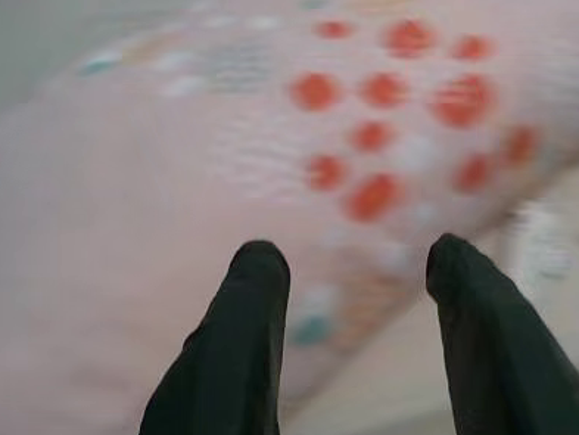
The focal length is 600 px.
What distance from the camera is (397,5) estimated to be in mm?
429

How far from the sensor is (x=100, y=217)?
1.171ft

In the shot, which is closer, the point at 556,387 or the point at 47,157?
the point at 556,387

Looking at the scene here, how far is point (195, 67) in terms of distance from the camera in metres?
0.42

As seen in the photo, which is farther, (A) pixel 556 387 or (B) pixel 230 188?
(B) pixel 230 188

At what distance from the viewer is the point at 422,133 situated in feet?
1.25

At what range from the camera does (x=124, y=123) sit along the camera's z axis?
396 millimetres

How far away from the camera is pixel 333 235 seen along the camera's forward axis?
36.5cm

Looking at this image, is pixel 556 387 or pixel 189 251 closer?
pixel 556 387

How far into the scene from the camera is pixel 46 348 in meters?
0.33

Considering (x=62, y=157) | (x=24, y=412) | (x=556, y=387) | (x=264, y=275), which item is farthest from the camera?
(x=62, y=157)

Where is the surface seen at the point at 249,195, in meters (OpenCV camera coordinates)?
(-0.023, -0.013, 0.359)

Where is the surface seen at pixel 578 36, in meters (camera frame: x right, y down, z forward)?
(0.213, -0.133, 0.425)

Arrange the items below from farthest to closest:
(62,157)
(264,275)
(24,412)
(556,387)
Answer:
1. (62,157)
2. (24,412)
3. (264,275)
4. (556,387)

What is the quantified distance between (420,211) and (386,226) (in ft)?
0.09

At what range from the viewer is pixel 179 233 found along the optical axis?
34.9 cm

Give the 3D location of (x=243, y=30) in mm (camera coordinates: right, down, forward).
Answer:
(-33, -138, 437)

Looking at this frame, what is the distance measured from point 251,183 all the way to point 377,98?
102mm

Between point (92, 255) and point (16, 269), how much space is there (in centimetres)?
4.4

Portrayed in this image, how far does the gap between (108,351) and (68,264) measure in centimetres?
5.4

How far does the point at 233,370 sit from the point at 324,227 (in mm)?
293

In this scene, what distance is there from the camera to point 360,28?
41.8 centimetres

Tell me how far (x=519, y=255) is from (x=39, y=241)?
1.063 feet
